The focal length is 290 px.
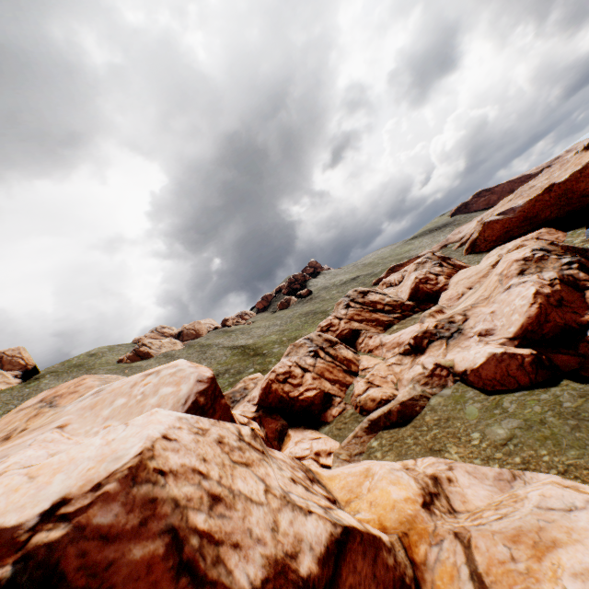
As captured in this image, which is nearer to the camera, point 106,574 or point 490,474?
point 106,574

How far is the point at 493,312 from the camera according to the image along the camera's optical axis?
29266 millimetres

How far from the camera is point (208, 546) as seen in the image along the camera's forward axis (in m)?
6.41

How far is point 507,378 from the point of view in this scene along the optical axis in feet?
76.2

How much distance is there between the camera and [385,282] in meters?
64.0

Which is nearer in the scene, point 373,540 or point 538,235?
point 373,540

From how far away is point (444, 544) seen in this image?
10.4 meters

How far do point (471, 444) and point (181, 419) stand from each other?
20.0 metres

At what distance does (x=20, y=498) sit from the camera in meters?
6.54

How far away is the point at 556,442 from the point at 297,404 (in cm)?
2129

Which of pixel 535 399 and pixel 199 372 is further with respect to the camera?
pixel 535 399

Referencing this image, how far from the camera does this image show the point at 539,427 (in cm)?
1888

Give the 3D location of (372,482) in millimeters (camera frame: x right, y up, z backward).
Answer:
(3538, -8562, -13398)

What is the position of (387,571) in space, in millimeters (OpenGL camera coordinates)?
(2860, -8494, -9016)

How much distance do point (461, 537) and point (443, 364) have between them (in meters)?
19.8

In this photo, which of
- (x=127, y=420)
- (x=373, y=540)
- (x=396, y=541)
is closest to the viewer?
(x=373, y=540)

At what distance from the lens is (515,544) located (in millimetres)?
9938

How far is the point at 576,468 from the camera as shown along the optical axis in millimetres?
17219

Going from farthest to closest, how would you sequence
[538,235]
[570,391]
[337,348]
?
[538,235] > [337,348] > [570,391]

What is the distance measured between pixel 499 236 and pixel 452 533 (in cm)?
6166

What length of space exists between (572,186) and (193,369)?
67633 millimetres

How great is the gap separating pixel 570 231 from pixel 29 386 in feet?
386

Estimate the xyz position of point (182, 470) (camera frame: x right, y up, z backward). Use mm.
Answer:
(-2824, -4451, -7438)
